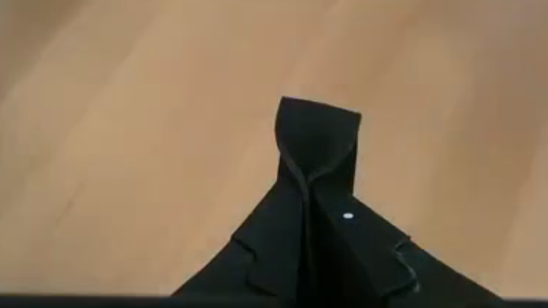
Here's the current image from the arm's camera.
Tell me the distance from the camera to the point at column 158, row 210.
It's 0.251 metres away.
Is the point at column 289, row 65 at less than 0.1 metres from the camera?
No
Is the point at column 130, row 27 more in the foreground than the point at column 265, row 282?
No
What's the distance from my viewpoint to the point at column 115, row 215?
Estimated at 0.249 metres.
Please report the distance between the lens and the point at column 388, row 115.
It's roughly 0.274 metres from the lens.
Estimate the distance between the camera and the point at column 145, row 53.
0.287 metres or so.
